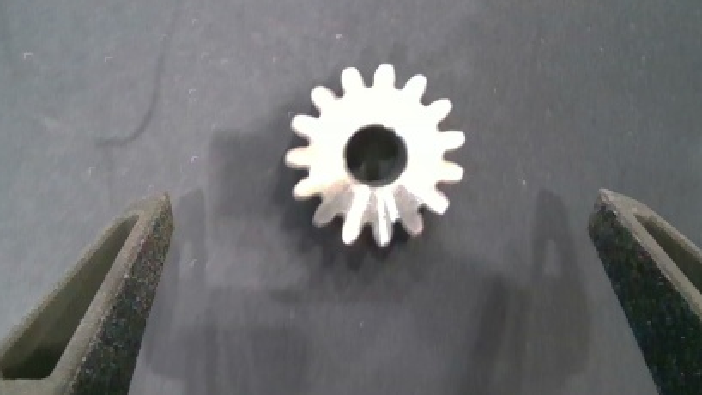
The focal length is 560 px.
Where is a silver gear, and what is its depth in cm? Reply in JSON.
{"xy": [385, 105], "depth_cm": 12.9}
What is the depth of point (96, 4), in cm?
15.0
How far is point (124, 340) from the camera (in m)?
0.097
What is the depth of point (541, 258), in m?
0.160
